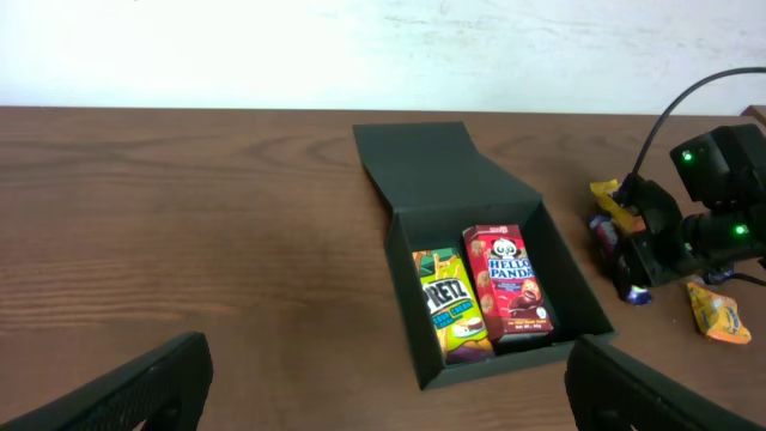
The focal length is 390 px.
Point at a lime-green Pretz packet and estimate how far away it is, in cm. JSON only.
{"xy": [448, 292], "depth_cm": 44.8}
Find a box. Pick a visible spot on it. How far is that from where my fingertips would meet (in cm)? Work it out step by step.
Where the fingertips would meet: at (381, 354), depth ≈ 9.5 cm
Box: at (448, 192), depth ≈ 49.6 cm
Ahead = object depth - fingertip depth = 49.6 - 9.5 = 40.1 cm
Right of the fingertips ≈ 8.1 cm
Down from the fingertips ≈ -6.5 cm
Straight-line distance = √(ahead² + right² + down²) = √(40.1² + 8.1² + (-6.5)²) = 41.4 cm
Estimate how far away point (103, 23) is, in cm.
52.4
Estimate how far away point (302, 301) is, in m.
0.450
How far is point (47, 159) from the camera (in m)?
0.513
